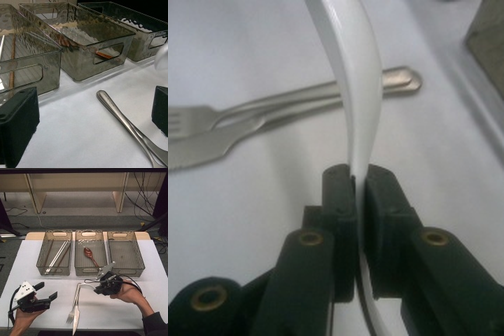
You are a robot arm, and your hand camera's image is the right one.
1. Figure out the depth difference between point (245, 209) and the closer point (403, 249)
Roughly 4.5 inches
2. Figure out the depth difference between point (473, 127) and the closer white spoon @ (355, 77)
Roughly 4.4 inches
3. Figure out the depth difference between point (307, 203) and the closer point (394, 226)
Roughly 4.4 inches
